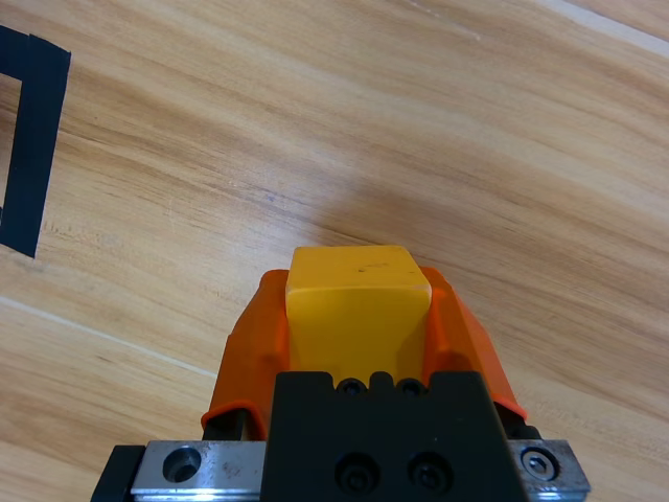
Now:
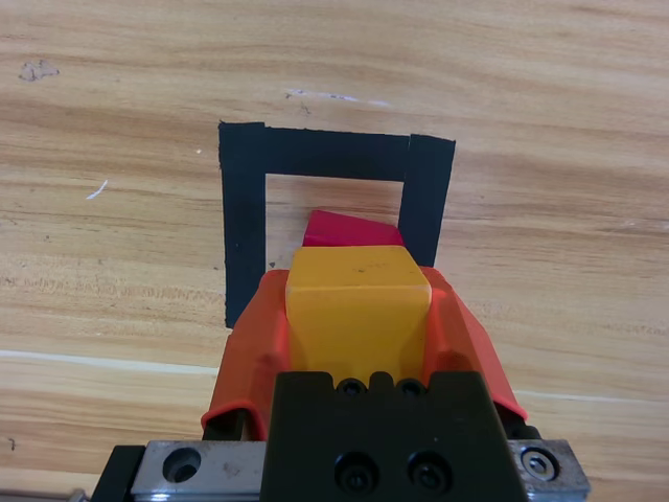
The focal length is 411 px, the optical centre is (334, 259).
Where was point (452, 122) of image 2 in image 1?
[68, 34]
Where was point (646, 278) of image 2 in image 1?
[251, 249]
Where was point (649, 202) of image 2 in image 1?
[250, 167]
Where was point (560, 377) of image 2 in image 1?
[173, 338]
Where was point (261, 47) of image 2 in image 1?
out of view
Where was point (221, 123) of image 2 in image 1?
out of view
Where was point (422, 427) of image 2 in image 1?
on the gripper
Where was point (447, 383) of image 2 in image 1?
on the gripper
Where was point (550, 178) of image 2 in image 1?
[159, 116]
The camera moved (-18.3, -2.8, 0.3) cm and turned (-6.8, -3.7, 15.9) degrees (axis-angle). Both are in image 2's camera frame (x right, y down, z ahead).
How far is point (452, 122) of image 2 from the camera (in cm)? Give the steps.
Same point in image 1: (68, 34)
Lens distortion: small
With the camera's turn undone = (68, 34) rotated by (6.8, 3.7, -15.9) degrees = (31, 61)
Shift in x = 31 − 452 = -421 px
Pixels from centre = 31 − 334 = -303 px
Depth = (focal length × move right − pixels from centre × move ahead) ÷ shift = (411 × (-18.3) − (-303) × 0.3) ÷ (-421) = (-7521.3 − (-90.9)) ÷ (-421) = -7430.4 ÷ (-421) = 17.6 cm
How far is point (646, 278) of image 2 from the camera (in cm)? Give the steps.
Same point in image 1: (251, 249)
Lens distortion: small
With the camera's turn undone = (251, 249) rotated by (6.8, 3.7, -15.9) degrees = (271, 220)
Shift in x = 271 − 646 = -375 px
Pixels from centre = 271 − 334 = -63 px
Depth = (focal length × move right − pixels from centre × move ahead) ÷ shift = (411 × (-18.3) − (-63) × 0.3) ÷ (-375) = (-7521.3 − (-18.9)) ÷ (-375) = -7502.4 ÷ (-375) = 20.0 cm
